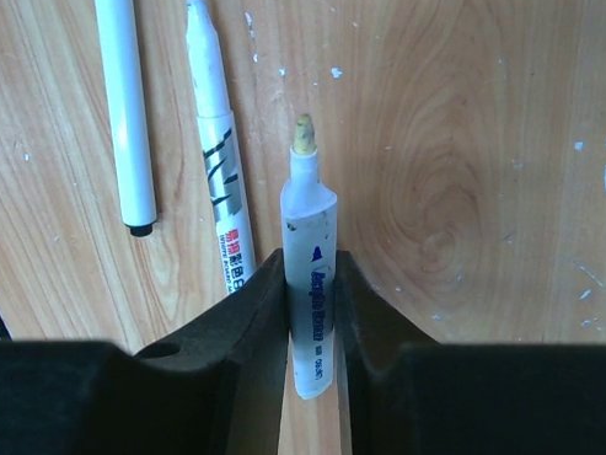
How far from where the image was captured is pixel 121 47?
0.406 feet

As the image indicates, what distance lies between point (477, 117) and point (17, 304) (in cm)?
17.8

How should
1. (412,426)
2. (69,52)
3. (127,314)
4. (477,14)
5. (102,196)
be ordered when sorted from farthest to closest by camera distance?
(127,314) → (102,196) → (69,52) → (477,14) → (412,426)

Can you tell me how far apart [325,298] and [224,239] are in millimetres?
36

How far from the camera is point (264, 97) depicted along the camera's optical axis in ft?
0.426

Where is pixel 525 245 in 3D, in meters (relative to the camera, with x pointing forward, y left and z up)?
(0.136, -0.065, -0.005)

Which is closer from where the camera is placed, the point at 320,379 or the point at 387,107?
the point at 387,107

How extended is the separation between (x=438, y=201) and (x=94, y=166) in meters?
0.106

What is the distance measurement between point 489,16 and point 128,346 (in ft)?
0.548

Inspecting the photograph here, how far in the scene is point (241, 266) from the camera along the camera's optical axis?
0.489ft

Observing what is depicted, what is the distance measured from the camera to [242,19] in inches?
4.76

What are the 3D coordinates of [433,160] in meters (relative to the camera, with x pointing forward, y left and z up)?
(0.129, -0.036, 0.018)

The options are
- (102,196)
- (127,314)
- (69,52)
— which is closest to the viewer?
(69,52)

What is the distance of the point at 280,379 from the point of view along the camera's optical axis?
0.112m

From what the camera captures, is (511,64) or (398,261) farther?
(398,261)

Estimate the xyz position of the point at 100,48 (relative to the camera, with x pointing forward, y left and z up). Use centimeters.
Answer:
(13.2, 5.6, 4.9)

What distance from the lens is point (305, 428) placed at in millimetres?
193

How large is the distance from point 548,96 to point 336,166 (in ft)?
0.192

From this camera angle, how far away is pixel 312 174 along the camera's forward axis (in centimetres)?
11.1

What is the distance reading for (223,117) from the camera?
0.128m

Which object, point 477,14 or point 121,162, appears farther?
point 121,162

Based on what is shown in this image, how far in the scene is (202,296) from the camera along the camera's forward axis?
0.557 feet

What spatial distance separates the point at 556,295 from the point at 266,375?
0.101m
